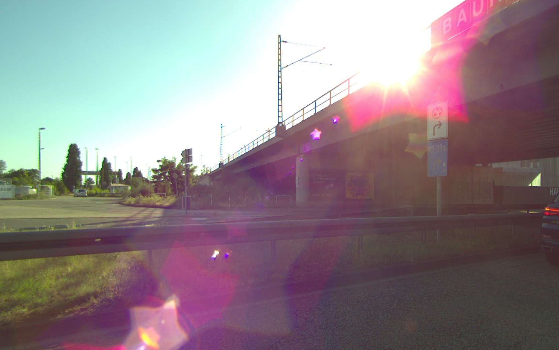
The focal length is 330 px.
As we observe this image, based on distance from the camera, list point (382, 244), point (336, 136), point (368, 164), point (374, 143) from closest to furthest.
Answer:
point (382, 244) → point (336, 136) → point (374, 143) → point (368, 164)

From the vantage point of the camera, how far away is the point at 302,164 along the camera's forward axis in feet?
100

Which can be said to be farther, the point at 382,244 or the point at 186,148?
the point at 186,148

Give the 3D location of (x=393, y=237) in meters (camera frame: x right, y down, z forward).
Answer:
(2.83, 1.50, 8.25)

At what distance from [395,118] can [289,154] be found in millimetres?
17622

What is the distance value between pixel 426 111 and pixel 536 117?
488 inches

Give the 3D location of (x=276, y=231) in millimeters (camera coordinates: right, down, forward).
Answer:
(-46, 858, 5287)

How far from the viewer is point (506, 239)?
8.41 meters

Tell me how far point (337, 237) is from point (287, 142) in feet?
92.2

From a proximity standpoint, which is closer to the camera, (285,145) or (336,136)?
(336,136)

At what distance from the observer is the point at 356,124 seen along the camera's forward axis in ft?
73.1

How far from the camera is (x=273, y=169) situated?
216 ft

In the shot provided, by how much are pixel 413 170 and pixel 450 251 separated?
104 feet

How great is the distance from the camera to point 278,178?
76.0 m

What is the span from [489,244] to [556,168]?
3112 inches

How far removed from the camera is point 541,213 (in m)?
6.48

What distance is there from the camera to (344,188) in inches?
1277

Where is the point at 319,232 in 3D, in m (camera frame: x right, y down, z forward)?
(0.70, 0.95, 5.76)

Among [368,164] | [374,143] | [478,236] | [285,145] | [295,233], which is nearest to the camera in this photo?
[295,233]

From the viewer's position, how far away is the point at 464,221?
26.1ft

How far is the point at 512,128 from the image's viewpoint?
66.5 ft

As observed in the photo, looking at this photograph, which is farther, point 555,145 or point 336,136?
point 555,145

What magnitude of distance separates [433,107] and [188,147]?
13.2 metres
